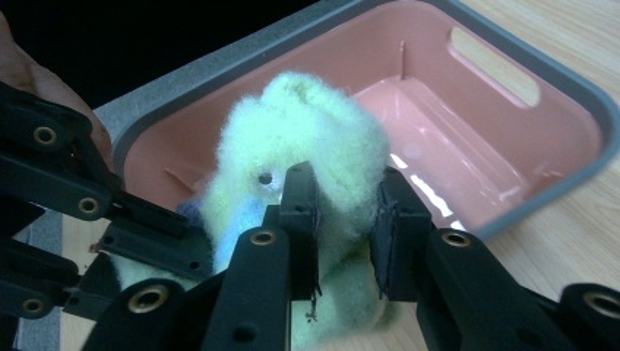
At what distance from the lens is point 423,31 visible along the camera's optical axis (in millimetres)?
254

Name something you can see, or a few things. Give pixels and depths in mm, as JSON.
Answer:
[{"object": "pink bin", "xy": [512, 125], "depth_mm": 221}]

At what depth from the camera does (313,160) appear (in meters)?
0.089

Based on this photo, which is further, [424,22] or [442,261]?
[424,22]

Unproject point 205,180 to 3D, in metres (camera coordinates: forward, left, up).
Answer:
(0.300, 0.098, -0.005)

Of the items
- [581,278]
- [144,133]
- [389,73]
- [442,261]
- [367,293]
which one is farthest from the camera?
[389,73]

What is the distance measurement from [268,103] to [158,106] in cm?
18.1

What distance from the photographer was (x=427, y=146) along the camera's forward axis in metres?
0.266

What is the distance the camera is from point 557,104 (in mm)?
181

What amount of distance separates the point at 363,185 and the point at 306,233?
23mm

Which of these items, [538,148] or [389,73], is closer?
[538,148]

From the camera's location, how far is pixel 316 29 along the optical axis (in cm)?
24.7

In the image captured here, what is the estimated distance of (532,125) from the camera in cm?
20.4

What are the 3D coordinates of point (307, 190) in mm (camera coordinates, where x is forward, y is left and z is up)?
(79, 0, -4)

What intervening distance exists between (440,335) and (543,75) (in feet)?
0.601

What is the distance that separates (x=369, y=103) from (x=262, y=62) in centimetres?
11.0

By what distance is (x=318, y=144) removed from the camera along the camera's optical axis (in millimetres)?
88

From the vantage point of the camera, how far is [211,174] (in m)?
0.301
